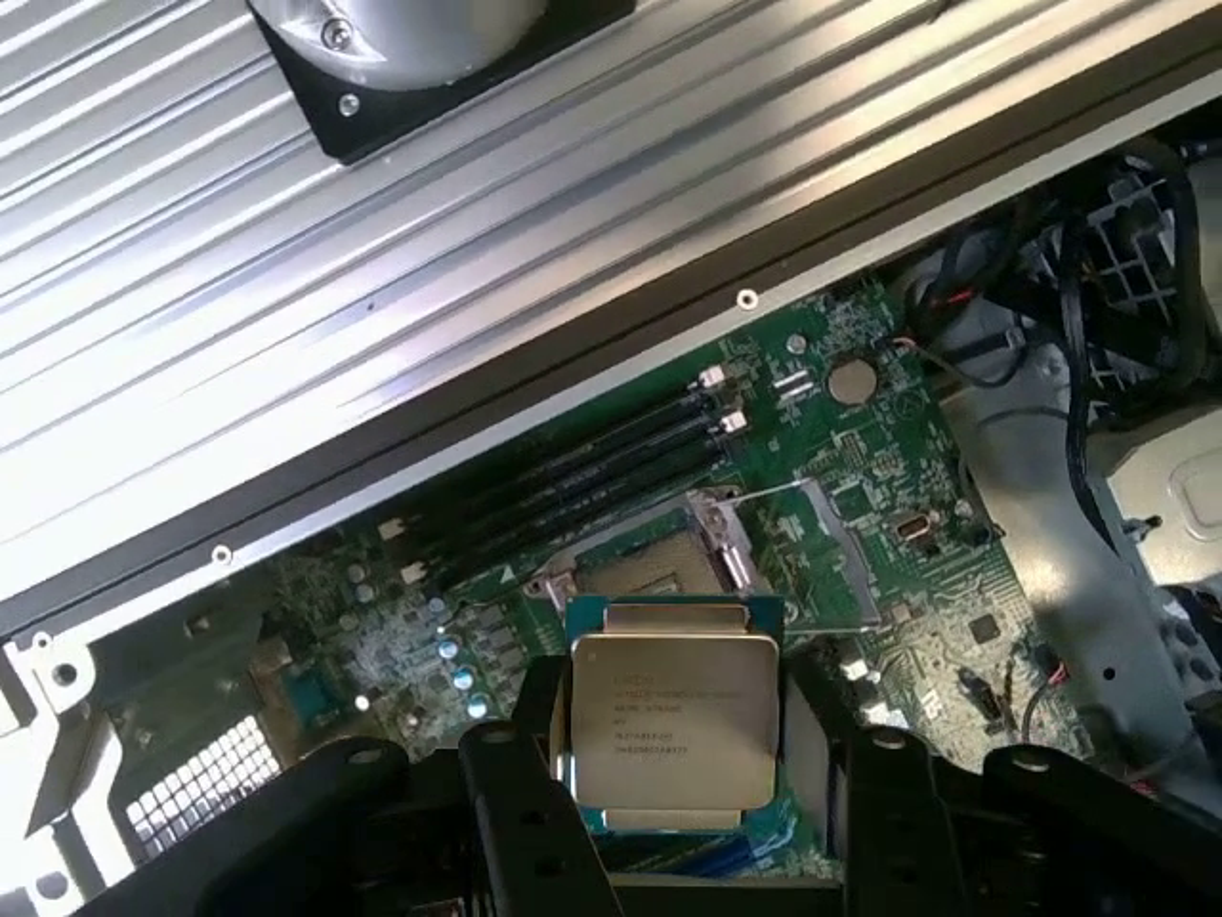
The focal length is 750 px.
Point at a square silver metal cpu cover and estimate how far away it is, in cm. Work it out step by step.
Pixel: (676, 711)
Edges: (674, 633), (674, 810)
Apparent size = 810 - 633 = 177 px
Actual size ~ 3.2 cm
Depth = focal length * actual size / apparent size = 750 * 3.2 / 177 = 13.6 cm
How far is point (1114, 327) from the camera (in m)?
0.272
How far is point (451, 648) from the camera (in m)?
0.325
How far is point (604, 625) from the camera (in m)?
0.145
